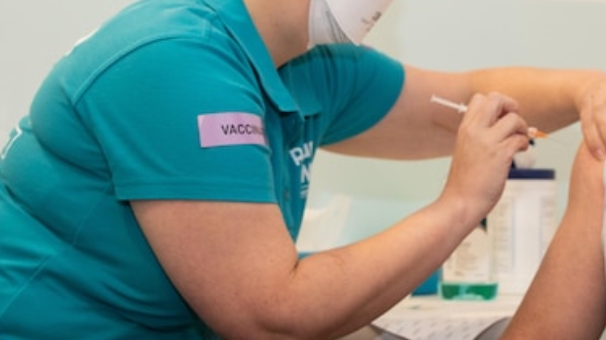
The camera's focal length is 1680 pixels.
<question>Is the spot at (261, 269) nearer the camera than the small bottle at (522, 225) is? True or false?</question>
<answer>True.</answer>
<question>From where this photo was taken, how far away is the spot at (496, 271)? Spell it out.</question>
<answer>One hundred eighty-six centimetres.</answer>
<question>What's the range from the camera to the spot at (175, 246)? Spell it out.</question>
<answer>One hundred thirty-one centimetres.</answer>
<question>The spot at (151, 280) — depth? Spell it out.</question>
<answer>One hundred thirty-five centimetres.</answer>
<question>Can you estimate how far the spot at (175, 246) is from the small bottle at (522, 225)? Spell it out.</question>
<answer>Sixty-three centimetres.</answer>
